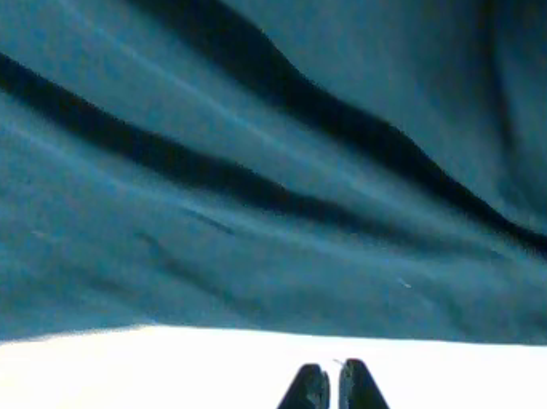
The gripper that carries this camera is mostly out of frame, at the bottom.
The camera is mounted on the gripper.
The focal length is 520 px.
Right now, the black shirt at (306,135) is nine centimetres from the gripper tips.
